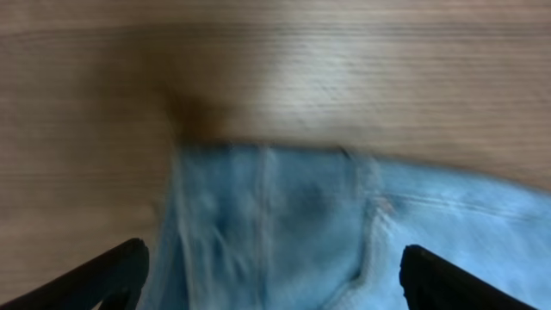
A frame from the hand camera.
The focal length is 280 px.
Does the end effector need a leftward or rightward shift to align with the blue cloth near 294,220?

right

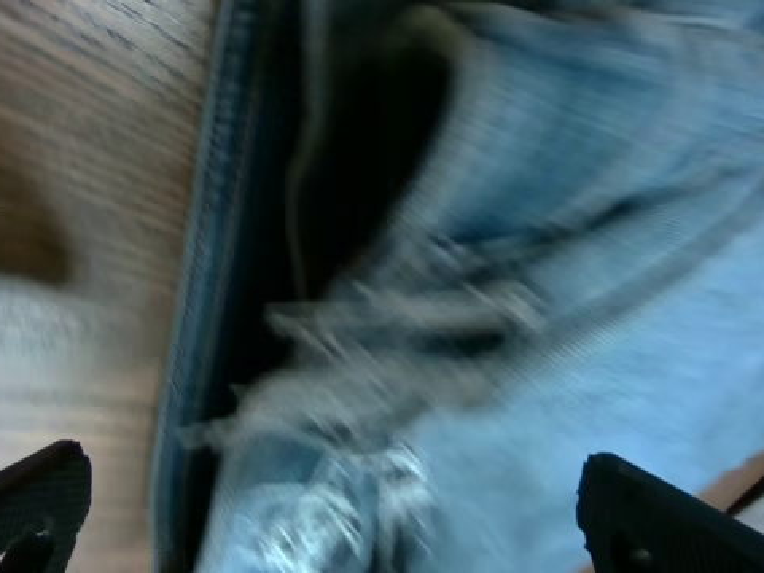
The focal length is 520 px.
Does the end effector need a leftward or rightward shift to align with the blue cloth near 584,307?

right

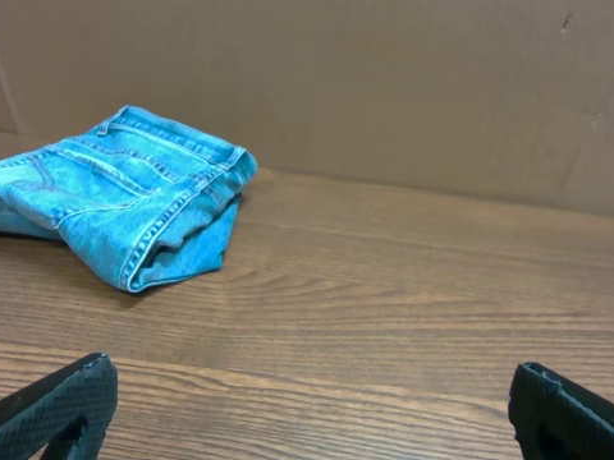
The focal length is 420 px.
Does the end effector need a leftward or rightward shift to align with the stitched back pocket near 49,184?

left

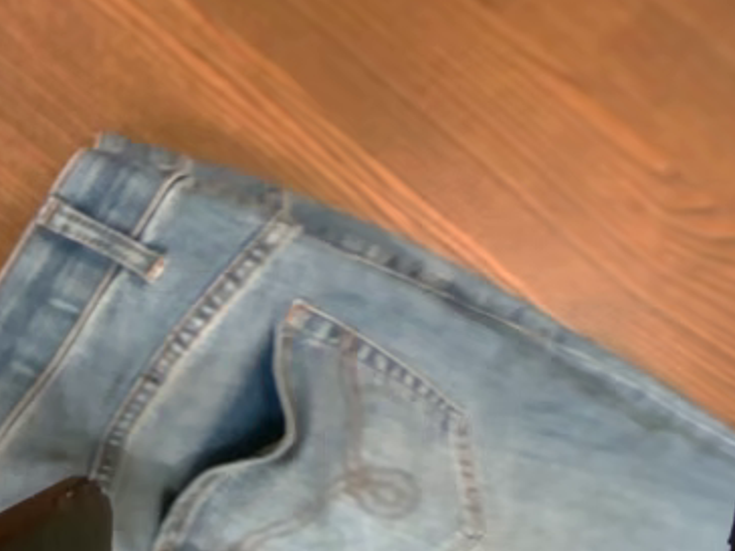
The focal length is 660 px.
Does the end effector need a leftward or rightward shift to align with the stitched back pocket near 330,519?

left

